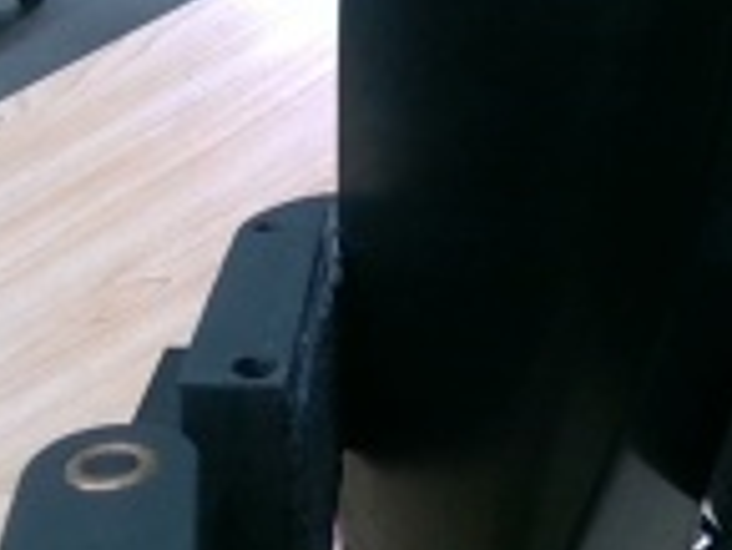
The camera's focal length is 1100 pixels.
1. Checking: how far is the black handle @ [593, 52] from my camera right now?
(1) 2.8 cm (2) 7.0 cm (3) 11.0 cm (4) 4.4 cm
(2)
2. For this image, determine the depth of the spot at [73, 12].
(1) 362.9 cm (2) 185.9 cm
(2)
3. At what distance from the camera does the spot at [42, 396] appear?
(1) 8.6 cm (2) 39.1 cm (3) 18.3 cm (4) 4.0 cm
(2)
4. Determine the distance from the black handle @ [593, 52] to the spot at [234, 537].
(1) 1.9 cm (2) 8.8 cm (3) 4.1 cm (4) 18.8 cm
(3)
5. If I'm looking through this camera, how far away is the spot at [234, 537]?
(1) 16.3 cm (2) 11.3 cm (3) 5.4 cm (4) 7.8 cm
(4)
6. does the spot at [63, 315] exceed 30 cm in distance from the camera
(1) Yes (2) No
(1)
